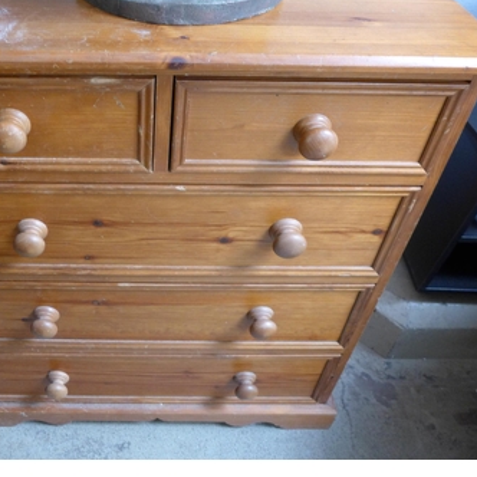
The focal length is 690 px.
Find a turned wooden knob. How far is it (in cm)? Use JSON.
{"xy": [315, 137], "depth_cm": 89.1}
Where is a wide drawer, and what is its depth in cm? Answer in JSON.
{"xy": [148, 227], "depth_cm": 104.1}
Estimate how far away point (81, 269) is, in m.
1.100
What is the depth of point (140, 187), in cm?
98.6
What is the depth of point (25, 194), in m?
1.003
